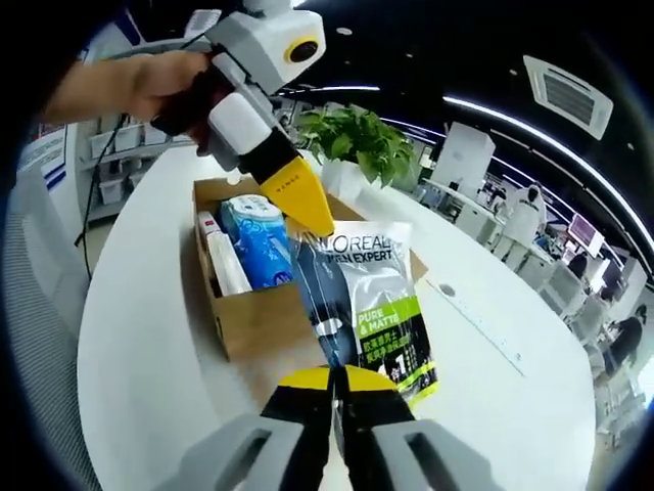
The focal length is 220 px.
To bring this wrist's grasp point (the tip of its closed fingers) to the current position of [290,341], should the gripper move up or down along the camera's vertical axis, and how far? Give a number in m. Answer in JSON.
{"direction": "down", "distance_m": 0.023}

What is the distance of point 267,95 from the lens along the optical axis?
124mm

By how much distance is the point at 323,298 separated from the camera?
0.120 metres

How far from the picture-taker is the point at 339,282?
126 mm

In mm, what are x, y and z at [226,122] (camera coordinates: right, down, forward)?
(-52, -68, 76)

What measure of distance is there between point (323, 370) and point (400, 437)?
62 mm

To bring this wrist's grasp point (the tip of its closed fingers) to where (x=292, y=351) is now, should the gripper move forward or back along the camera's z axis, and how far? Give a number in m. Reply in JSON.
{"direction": "forward", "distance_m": 0.079}

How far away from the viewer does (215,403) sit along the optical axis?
135mm

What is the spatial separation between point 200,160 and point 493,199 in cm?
545.6

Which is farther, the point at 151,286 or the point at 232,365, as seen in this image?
the point at 151,286

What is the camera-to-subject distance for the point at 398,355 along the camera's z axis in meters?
0.134

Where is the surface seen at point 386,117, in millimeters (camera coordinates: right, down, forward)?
(1449, -4293, 5063)

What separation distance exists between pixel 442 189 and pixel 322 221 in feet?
11.566

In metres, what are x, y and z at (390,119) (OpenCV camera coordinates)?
(1.562, -4.220, 5.056)

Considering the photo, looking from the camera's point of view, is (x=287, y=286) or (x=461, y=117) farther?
(x=461, y=117)

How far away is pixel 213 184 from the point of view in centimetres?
31.4

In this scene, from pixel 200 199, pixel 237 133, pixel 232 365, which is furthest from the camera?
pixel 200 199

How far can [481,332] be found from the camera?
0.310 meters

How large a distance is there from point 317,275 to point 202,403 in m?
0.154

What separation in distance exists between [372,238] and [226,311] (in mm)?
110

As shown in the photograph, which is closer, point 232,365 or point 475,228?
point 232,365

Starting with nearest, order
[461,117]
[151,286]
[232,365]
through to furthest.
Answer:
[232,365] → [151,286] → [461,117]

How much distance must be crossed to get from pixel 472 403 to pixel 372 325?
21.1cm

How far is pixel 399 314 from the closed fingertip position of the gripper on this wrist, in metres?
0.039

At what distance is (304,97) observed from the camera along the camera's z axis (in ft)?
17.173

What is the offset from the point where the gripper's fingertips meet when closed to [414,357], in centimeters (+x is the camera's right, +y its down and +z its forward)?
(4.5, 1.2, 1.2)

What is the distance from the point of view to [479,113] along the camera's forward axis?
293.5 centimetres
